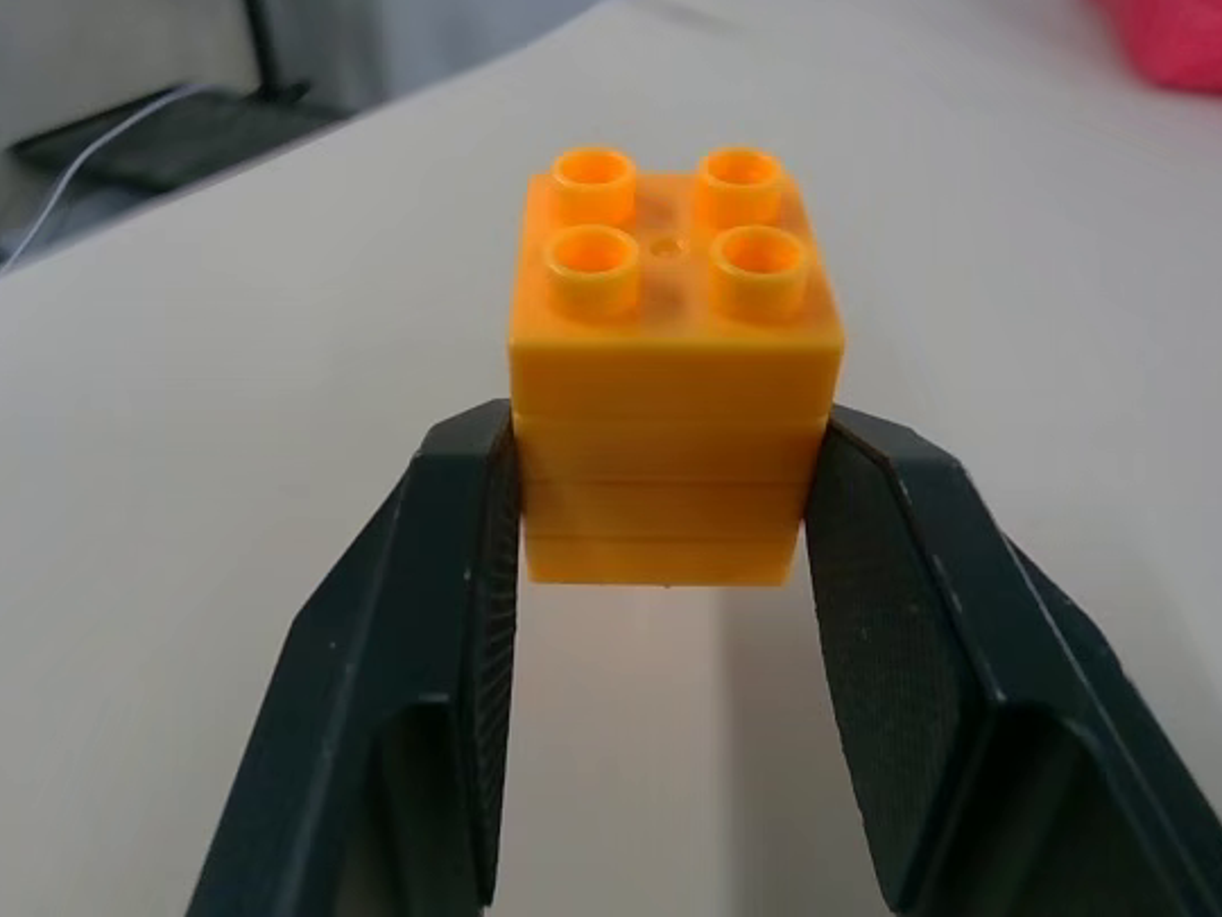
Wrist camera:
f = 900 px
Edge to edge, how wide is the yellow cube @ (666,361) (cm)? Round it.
Approximately 3 cm.

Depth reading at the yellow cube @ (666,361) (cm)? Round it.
Approximately 8 cm.

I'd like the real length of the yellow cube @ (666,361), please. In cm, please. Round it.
Approximately 5 cm.

